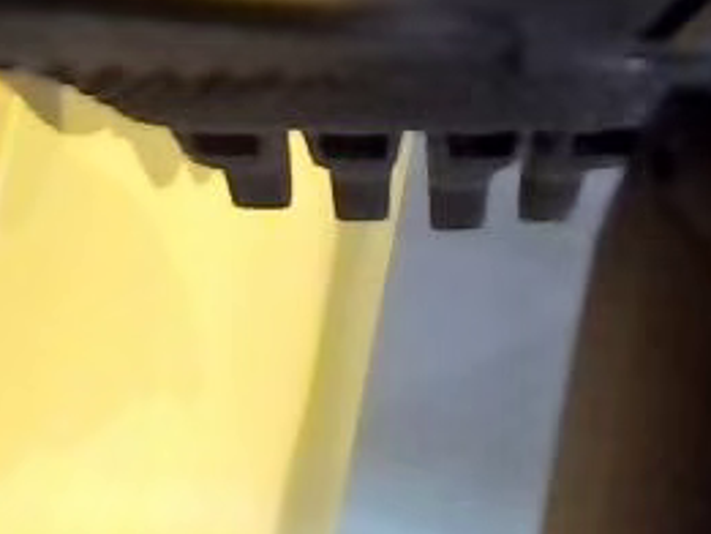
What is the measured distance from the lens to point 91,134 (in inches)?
5.98

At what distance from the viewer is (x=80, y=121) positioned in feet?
0.48

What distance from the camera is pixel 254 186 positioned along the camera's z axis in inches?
5.54

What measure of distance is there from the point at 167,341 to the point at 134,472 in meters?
0.03

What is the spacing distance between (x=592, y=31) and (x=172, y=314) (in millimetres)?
165

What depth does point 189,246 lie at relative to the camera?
211 millimetres

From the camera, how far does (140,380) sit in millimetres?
194

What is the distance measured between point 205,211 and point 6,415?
0.289 ft

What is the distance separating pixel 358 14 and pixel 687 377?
0.109ft

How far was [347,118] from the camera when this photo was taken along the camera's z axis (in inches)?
3.28

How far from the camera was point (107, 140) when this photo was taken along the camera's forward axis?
0.16 m

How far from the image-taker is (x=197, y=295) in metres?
0.22

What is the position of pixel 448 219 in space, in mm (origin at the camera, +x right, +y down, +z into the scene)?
(16, -8, 140)

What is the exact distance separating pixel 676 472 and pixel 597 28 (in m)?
0.03

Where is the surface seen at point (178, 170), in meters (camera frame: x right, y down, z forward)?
(-0.041, -0.023, 0.196)

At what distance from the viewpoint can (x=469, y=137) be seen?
105mm

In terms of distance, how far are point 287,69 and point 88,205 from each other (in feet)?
0.34

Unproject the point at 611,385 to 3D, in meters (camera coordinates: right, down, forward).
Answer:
(0.020, 0.009, 0.063)
